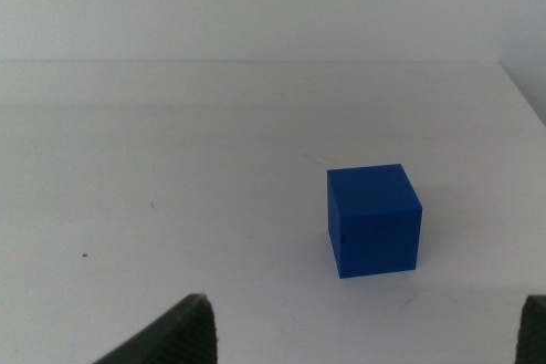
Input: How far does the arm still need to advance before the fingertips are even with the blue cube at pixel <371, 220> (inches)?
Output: About 6.5 in.
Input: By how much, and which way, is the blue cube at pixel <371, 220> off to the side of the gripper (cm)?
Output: Right by 1.1 cm.
